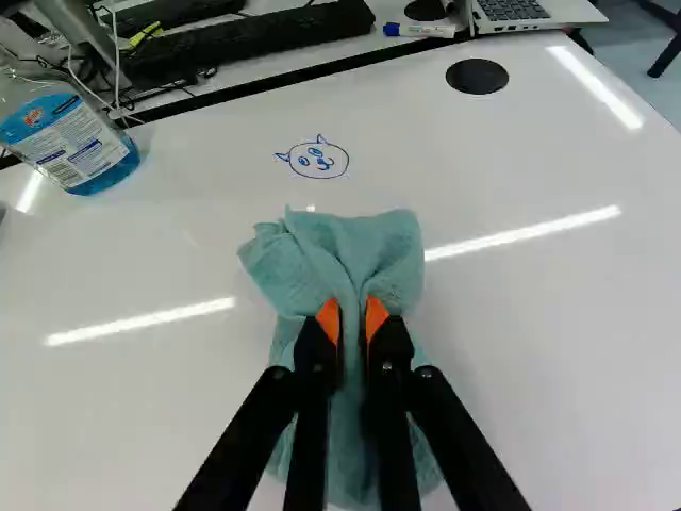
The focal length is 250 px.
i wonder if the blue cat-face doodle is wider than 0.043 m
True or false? True.
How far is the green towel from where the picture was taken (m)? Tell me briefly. Depth: 0.185 m.
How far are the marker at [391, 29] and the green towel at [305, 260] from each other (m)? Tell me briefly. Around 0.478 m, point to point.
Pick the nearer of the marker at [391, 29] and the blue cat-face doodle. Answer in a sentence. The blue cat-face doodle is in front.
